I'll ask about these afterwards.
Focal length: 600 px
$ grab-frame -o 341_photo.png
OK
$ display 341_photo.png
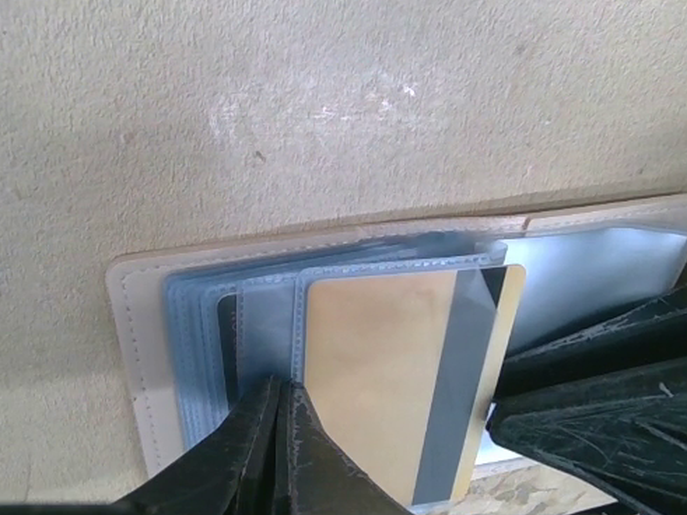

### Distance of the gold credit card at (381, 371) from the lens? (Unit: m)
0.155 m.

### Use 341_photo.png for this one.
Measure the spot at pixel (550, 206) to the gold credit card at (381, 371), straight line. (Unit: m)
0.062 m.

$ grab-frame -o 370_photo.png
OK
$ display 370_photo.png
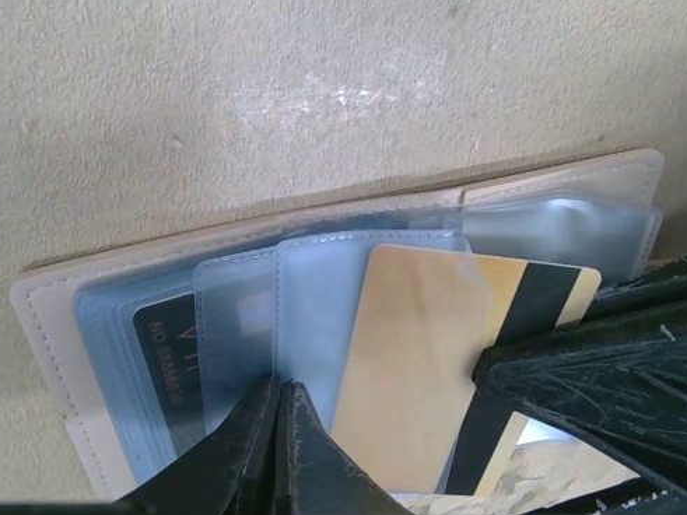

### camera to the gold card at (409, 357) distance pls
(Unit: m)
0.153 m.

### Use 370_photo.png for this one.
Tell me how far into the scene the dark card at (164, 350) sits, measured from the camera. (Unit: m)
0.139 m.

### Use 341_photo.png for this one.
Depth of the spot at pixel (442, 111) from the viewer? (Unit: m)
0.136 m.

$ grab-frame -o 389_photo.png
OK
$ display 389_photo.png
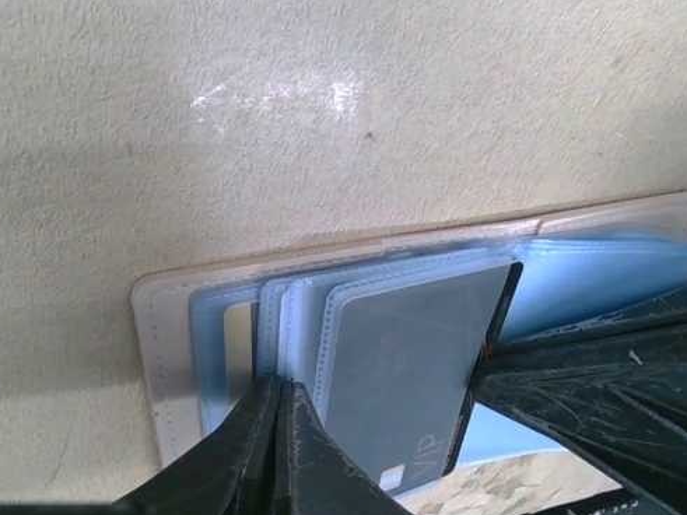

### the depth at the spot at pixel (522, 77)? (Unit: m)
0.133 m.

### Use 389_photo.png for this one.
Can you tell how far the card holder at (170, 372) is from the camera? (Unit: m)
0.142 m.

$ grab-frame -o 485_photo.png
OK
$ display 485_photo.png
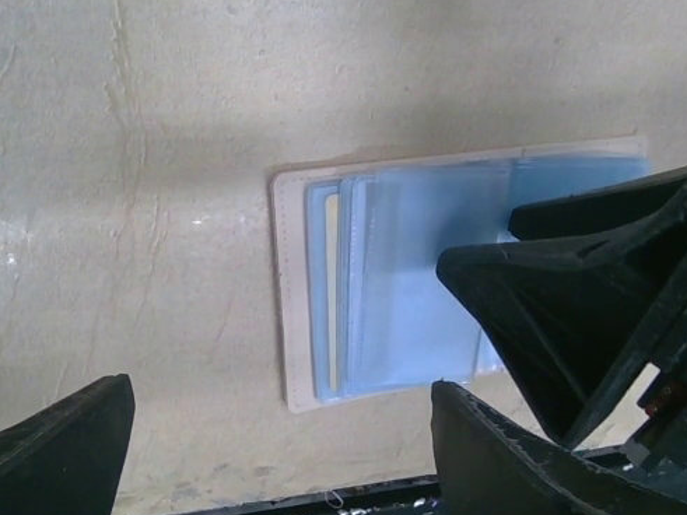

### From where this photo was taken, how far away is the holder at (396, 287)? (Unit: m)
0.247 m.

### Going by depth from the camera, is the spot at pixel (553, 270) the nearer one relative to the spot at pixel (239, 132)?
Yes.

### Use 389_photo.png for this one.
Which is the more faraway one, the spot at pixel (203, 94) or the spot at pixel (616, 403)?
The spot at pixel (616, 403).

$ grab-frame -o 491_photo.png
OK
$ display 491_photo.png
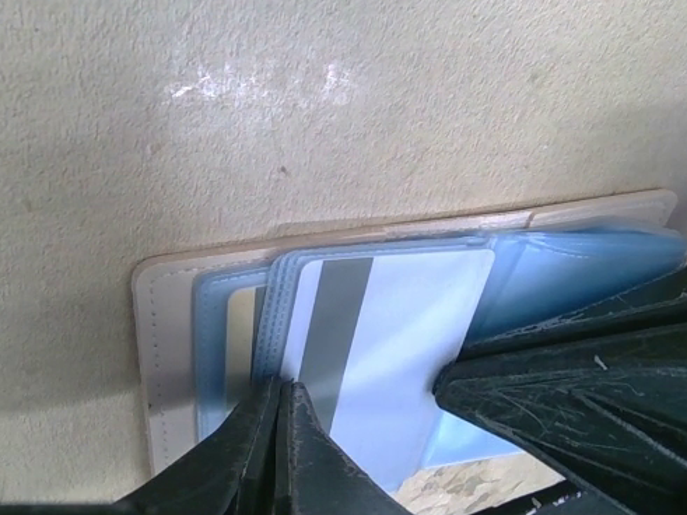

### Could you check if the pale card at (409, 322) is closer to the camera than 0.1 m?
No.

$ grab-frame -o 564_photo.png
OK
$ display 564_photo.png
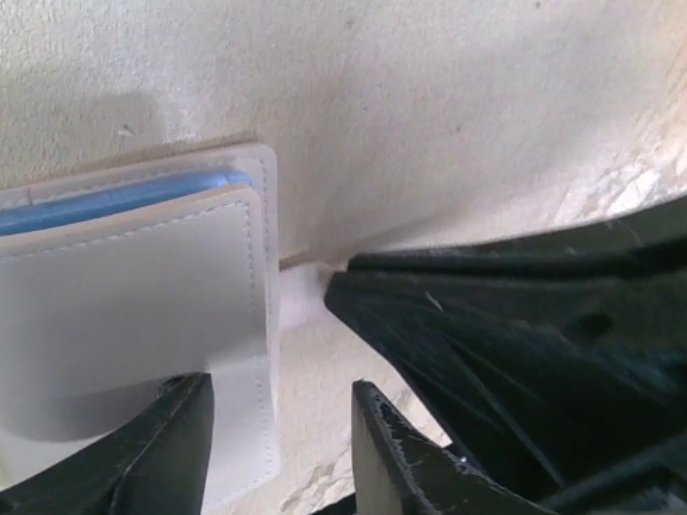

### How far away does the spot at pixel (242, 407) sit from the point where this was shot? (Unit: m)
0.161 m.

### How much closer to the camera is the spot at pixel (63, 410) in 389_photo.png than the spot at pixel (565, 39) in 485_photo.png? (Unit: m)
0.097 m.

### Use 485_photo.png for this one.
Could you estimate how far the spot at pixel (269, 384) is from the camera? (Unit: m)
0.253 m.

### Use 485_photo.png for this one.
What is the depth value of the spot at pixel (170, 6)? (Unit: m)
0.189 m.

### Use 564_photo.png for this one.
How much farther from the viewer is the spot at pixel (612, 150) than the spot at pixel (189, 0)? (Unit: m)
0.124 m.

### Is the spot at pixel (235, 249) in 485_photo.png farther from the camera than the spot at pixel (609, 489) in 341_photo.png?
Yes.

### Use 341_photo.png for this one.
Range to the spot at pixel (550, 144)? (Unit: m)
0.150 m.

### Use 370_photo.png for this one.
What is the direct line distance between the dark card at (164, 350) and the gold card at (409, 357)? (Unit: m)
0.061 m.

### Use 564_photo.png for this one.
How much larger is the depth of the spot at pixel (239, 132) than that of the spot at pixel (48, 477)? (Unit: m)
0.068 m.

